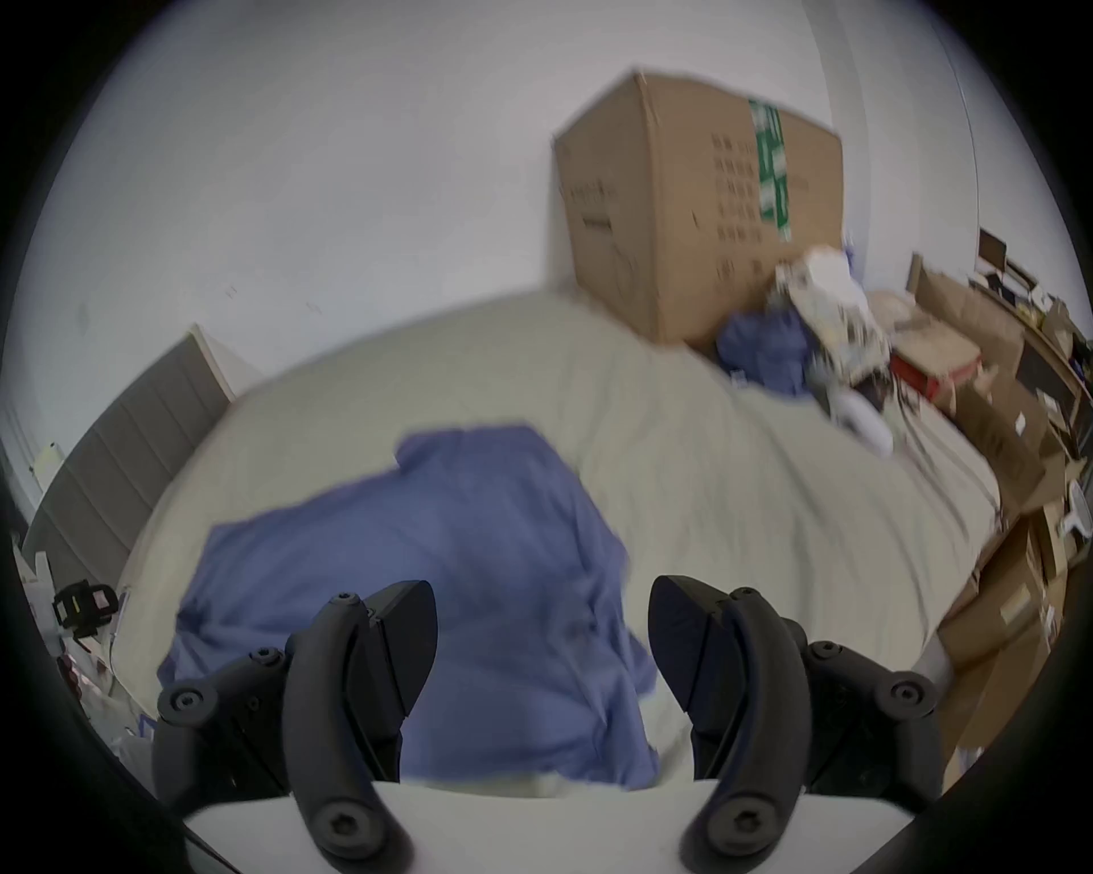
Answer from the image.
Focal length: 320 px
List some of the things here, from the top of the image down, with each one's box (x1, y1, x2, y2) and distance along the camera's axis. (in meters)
1. dark blue cloth: [716, 307, 810, 396]; 0.422 m
2. dark blue cloth: [159, 426, 658, 788]; 0.211 m

